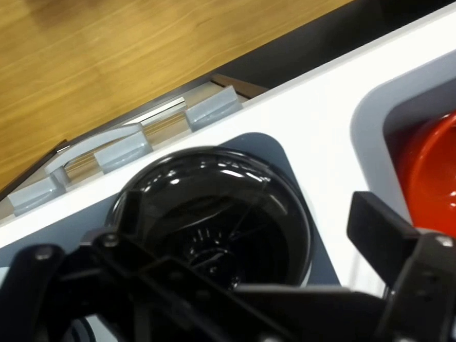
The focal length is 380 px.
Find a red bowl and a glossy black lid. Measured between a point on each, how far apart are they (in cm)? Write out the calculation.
Red bowl: at (452, 168), depth ≈ 25.4 cm
Glossy black lid: at (210, 207), depth ≈ 20.2 cm
Gap in the image plane ≈ 16.8 cm
Depth gap = 25.4 - 20.2 = 5.2 cm
Total distance = sqrt(gap in the image plane^2 + depth gap^2) = sqrt(16.8^2 + 5.2^2) = 17.6 cm
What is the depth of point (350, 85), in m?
0.20
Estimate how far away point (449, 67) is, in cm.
18.6
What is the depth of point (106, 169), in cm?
22.9
